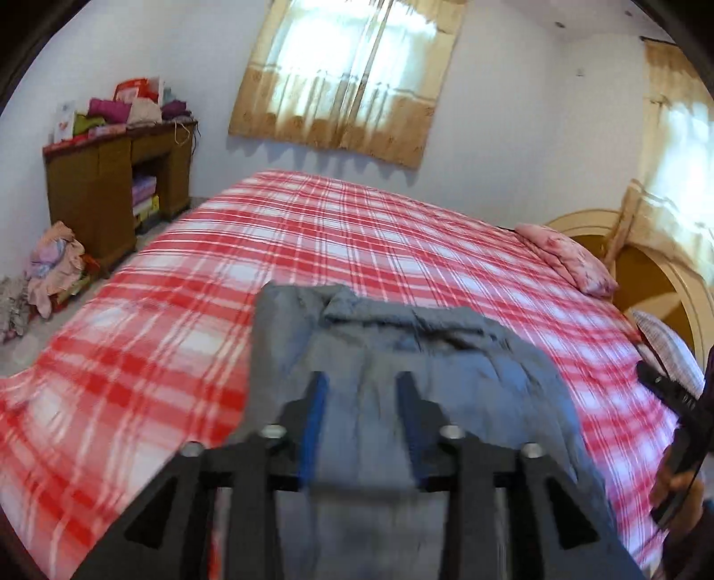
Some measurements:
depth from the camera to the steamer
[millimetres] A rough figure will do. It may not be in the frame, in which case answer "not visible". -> not visible
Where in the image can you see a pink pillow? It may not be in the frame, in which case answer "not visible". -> (567, 258)
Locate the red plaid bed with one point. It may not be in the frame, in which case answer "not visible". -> (312, 232)
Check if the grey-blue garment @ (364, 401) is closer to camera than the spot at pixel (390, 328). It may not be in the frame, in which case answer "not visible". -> yes
